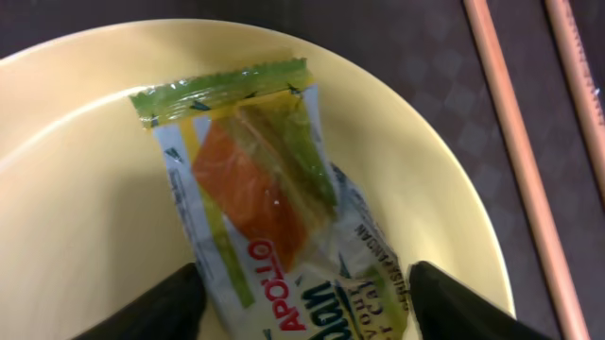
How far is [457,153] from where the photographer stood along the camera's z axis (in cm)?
12.5

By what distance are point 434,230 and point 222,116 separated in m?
0.081

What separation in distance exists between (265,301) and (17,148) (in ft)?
0.272

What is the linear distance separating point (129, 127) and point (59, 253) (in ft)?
0.142

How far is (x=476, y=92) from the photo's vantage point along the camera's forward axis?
0.131 m

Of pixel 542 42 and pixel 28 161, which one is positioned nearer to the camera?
pixel 28 161

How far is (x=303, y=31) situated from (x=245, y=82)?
4.7cm

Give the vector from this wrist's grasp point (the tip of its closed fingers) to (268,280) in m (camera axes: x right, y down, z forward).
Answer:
(-0.009, -0.005, -0.014)

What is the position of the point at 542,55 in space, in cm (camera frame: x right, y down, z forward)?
(10.9, -5.3, 13.9)

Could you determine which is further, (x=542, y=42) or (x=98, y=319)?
(x=542, y=42)

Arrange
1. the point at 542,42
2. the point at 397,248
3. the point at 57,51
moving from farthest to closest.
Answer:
the point at 542,42, the point at 397,248, the point at 57,51

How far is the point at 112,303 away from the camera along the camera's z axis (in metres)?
0.094

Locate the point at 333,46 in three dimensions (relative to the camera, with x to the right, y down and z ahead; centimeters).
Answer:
(1.1, -5.0, 12.2)

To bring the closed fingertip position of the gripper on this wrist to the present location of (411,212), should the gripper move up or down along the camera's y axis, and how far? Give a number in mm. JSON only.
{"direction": "up", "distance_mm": 19}

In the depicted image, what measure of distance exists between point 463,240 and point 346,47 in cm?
8.4

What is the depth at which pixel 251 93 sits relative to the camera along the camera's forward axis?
8.8 cm

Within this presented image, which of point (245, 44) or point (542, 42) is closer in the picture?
point (245, 44)

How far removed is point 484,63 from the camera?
13.2cm

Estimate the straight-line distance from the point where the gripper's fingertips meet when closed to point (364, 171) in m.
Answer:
0.044

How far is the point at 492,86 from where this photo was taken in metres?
0.131

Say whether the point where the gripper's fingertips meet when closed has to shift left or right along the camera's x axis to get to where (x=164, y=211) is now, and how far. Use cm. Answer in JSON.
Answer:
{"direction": "left", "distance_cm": 4.6}

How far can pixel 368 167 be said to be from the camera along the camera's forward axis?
11.2 cm

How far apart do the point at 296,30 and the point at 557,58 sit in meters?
0.122

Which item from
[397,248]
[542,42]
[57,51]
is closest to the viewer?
[57,51]

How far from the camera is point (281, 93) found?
91mm

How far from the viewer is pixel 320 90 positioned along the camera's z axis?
4.17 inches

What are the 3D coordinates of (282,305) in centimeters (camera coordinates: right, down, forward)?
(-0.6, 3.6, 8.1)
